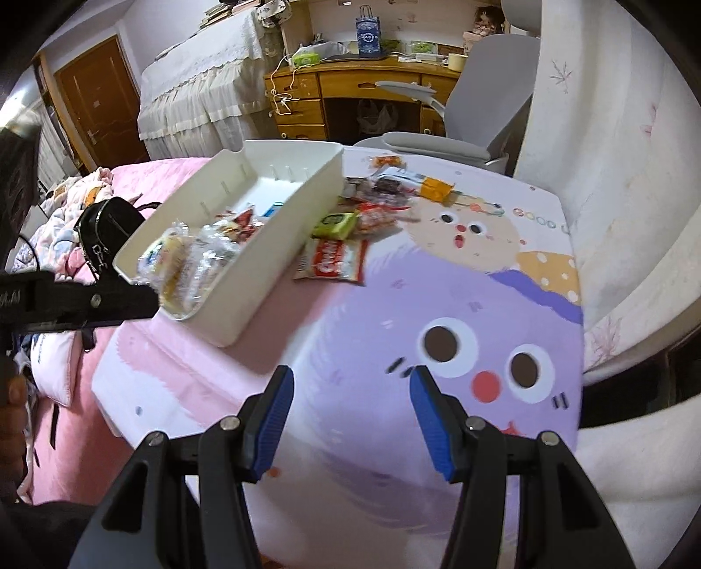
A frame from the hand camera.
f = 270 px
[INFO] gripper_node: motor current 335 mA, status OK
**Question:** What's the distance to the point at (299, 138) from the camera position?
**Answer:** 132.4cm

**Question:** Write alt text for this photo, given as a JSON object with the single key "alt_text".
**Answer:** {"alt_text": "A gripper above a table with a cartoon-print cover, a white bin and several packaged snacks, with a desk and grey chair behind."}

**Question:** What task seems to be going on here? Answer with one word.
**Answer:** Sorting

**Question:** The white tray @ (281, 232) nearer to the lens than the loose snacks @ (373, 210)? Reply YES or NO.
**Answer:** YES

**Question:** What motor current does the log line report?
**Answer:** 335 mA

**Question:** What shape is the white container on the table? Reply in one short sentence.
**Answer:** The white container is rectangular.

